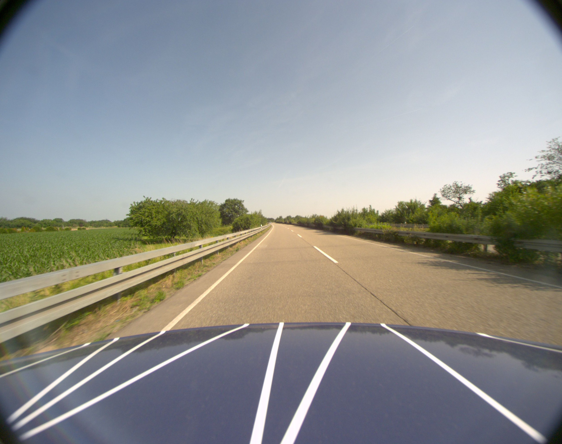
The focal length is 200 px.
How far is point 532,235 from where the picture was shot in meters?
5.70

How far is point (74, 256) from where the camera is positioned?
17391 mm

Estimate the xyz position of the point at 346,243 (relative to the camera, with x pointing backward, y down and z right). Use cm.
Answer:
(-1370, 134, 450)

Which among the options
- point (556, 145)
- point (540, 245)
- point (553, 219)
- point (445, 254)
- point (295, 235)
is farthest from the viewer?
point (556, 145)

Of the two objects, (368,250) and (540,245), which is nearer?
(540,245)

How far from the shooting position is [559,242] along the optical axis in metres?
5.24

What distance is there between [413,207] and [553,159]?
1587 cm

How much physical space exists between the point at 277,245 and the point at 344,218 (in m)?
10.1

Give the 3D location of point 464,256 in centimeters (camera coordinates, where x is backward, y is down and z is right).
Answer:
(-798, 131, 736)

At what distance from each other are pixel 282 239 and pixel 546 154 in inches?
1491

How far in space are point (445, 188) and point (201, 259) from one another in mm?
51126

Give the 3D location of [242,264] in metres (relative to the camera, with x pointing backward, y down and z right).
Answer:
(-8.08, 1.64, -1.62)

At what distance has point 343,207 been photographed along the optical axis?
25683 millimetres

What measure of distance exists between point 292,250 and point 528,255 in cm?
886

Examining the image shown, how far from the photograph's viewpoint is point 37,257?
17.6 meters

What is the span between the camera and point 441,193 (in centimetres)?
4227

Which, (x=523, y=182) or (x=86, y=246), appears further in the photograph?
(x=523, y=182)

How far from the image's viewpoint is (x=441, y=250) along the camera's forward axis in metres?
9.13

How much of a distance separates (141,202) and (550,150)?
209 feet

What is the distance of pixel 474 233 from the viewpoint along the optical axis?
7.79 meters

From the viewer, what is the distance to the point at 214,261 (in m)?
9.03

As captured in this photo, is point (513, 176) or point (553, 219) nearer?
point (553, 219)

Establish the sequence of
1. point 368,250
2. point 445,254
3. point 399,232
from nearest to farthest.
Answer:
point 445,254
point 368,250
point 399,232
